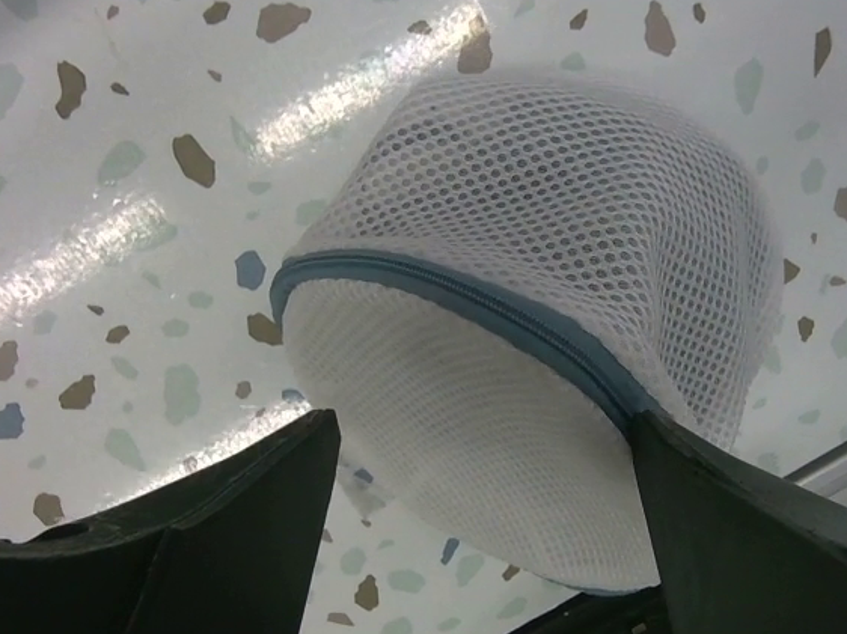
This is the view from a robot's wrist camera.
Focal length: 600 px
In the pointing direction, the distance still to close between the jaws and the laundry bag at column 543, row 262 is 3.0 centimetres.
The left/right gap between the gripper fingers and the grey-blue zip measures 1.3 centimetres right.
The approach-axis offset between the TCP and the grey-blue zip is 0.6 centimetres.
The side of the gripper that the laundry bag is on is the right.
